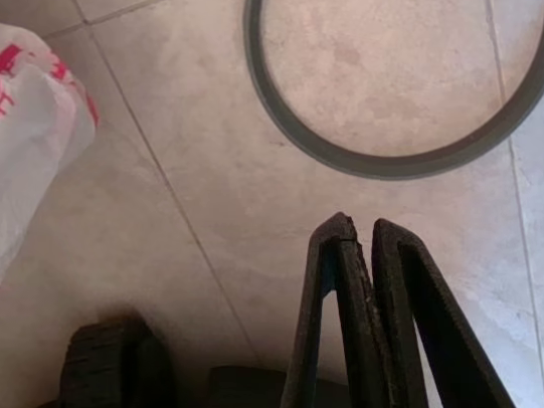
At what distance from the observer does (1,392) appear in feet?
2.409

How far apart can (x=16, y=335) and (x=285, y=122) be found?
0.373 m

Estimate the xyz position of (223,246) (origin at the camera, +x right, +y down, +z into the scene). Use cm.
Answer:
(-4.5, 4.2, 63.5)

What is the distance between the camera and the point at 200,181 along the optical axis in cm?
59.7

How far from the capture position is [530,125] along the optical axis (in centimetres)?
56.5

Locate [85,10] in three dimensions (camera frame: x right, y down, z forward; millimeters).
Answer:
(-140, -146, 520)

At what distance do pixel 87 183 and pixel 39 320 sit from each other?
0.179m

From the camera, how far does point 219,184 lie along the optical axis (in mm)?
598

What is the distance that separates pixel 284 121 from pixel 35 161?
23.2 centimetres

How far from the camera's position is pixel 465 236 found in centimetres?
62.7

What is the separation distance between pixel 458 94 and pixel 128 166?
0.964 ft

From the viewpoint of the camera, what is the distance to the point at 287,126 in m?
0.559

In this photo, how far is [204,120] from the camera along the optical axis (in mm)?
567

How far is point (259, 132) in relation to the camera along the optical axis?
1.877 ft

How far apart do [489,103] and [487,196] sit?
3.69 inches

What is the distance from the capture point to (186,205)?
2.001 ft

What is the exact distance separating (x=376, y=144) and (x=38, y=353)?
42.5 centimetres

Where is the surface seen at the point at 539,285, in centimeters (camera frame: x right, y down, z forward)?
(28.2, 8.6, 65.7)
